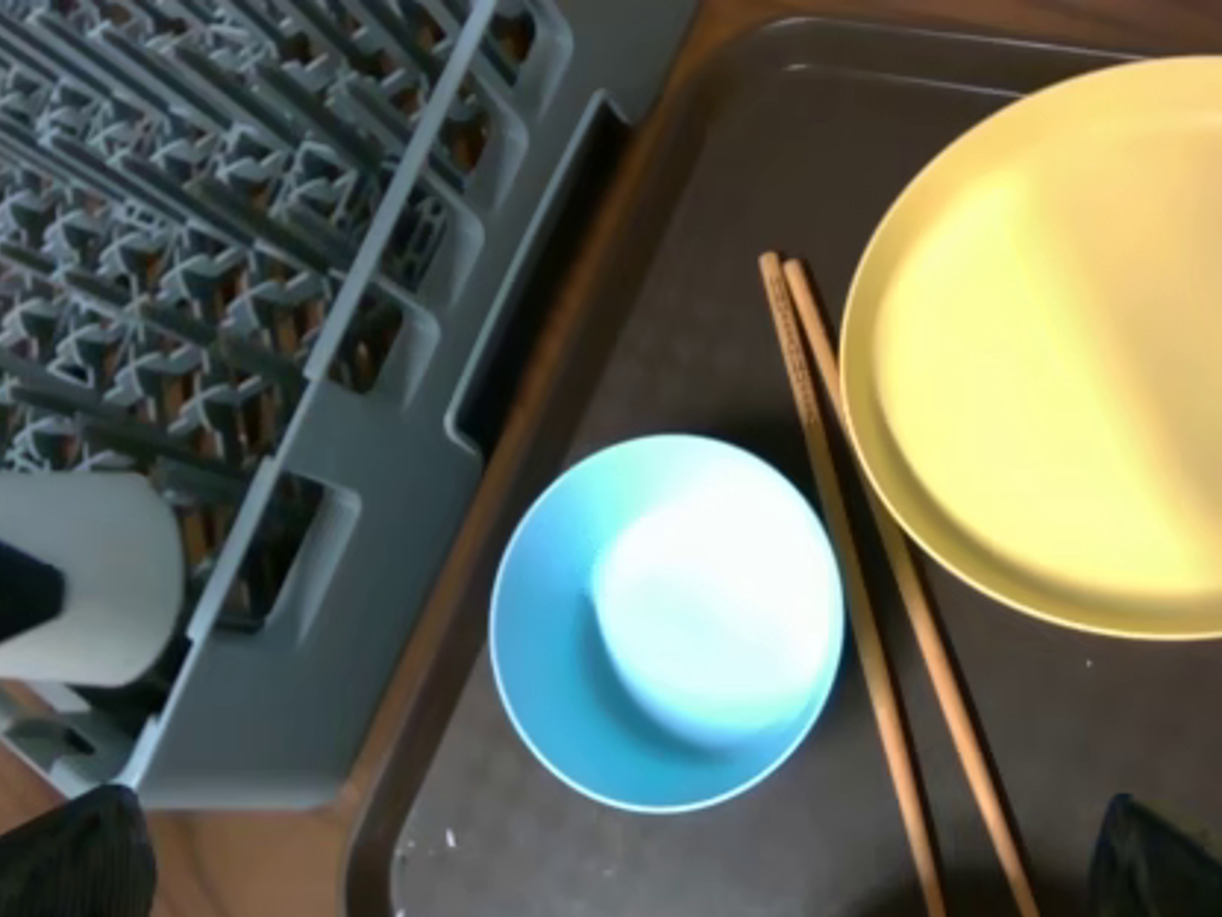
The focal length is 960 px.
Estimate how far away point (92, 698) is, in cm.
38.1
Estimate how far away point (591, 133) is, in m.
0.379
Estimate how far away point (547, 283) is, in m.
0.393
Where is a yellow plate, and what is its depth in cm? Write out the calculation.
Pixel: (1199, 307)
Edge pixels: (1197, 60), (1197, 636)
Apparent size = 636 - 60 = 576 px
Real size: about 18.1 cm
Depth = focal length * real size / apparent size = 960 * 18.1 / 576 = 30.2 cm
